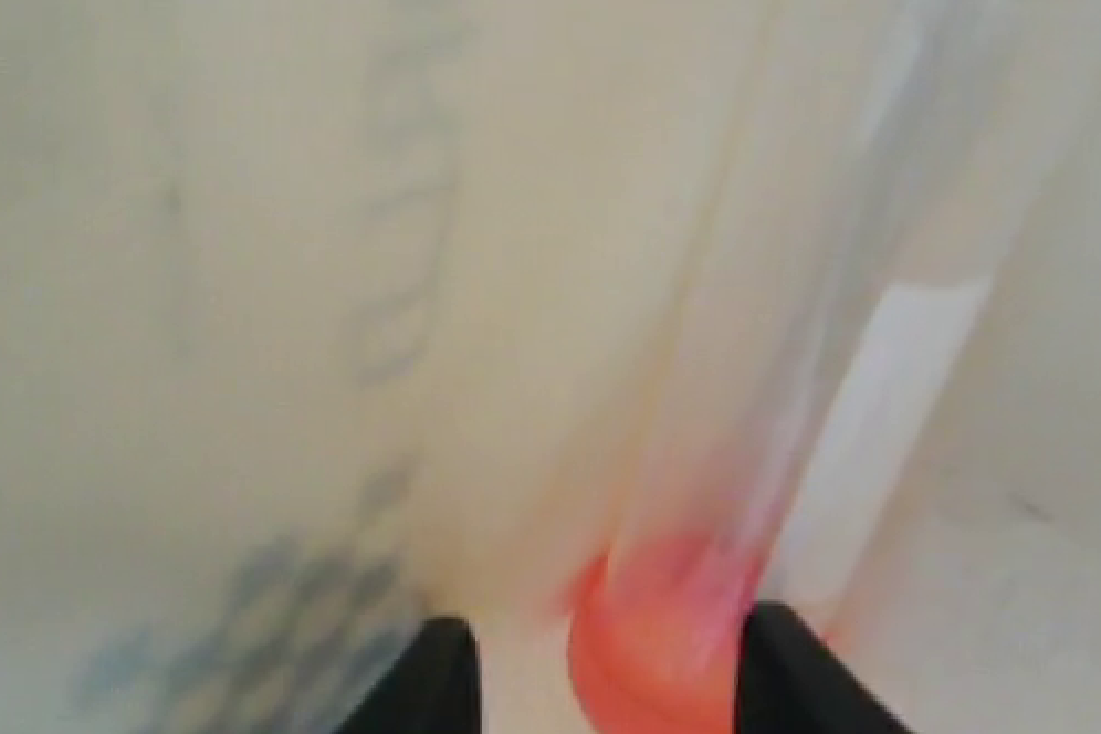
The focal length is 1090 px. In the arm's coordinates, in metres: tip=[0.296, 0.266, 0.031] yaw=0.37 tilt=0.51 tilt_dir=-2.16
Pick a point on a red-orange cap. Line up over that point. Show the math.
Red-orange cap: at (666, 690)
Where the gripper would land: (694, 524)
Offset right in the picture ≈ 0.002 m
Offset up in the picture ≈ -0.023 m
Picture right, in the arm's axes = (cos(yaw), sin(yaw)) = (cos(0.37), sin(0.37)) = (0.932, 0.362)
Picture up, in the arm's axes = (-sin(yaw), cos(yaw)) = (-0.362, 0.932)
Move = offset right × picture right + offset up × picture up = 0.002 × (0.932, 0.362) + (-0.023) × (-0.362, 0.932) = (0.010, -0.021) m
Goal = tip + move = (0.296, 0.266) + (0.010, -0.021) = (0.306, 0.245) m
Length of the move = √(0.010² + (-0.021)²) = 0.023 m
Lined up to begin with (within 0.02 m)? 0.023 ≥ 0.02, so no
